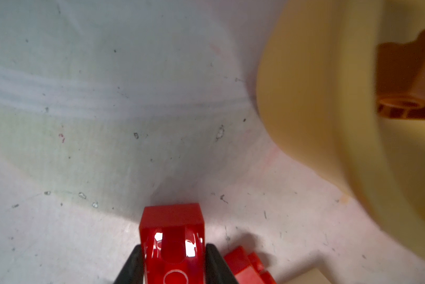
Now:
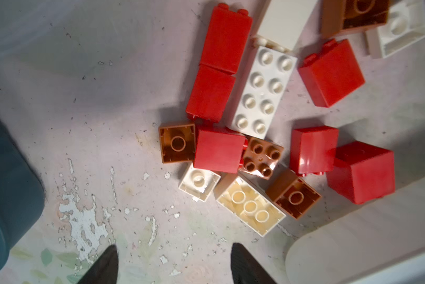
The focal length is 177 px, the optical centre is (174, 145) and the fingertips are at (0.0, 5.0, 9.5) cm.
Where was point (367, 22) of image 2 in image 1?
out of view
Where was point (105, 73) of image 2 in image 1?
[79, 209]
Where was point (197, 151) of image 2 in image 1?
out of view
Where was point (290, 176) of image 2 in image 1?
out of view
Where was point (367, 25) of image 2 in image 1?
out of view
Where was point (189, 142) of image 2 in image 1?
out of view
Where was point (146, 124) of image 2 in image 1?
out of view
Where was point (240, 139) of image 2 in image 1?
out of view
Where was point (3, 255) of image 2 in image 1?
out of view
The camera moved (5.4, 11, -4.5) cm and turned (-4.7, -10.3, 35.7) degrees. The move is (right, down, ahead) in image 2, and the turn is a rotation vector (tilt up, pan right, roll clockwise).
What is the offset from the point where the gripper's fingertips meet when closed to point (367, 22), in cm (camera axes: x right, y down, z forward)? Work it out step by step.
In image 1: out of view, so can't triangulate
Estimated depth ≈ 13.1 cm
Right of the camera ≈ 14.2 cm
Down from the camera ≈ -8.6 cm
Offset = (right, down, depth) - fingertips = (14.2, -8.6, 13.1) - (0.0, 5.0, 9.5) = (14.2, -13.6, 3.6) cm
If I closed now, would that point be between the fingertips? no
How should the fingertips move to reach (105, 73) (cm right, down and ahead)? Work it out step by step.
In image 1: (79, 209)
Lens distortion: small
With the camera's turn undone = (79, 209) rotated by (4.7, 10.3, -35.7) degrees = (162, 221)
Disparity in y = 221 - 73 = 148 px
Pixels from centre = 221 - 145 = 76 px
Depth = (focal length · move down - pixels from centre · move ahead) / disparity = (177 · 11 - 76 · (-4.5)) / 148 = (1947 - (-342)) / 148 = 2289 / 148 = 15.5 cm
Right of the camera ≈ -6.1 cm
Down from the camera ≈ -5.9 cm
Offset = (right, down, depth) - fingertips = (-6.1, -5.9, 15.5) - (0.0, 5.0, 9.5) = (-6.1, -10.9, 6.0) cm
If I closed now, would that point be between the fingertips? no
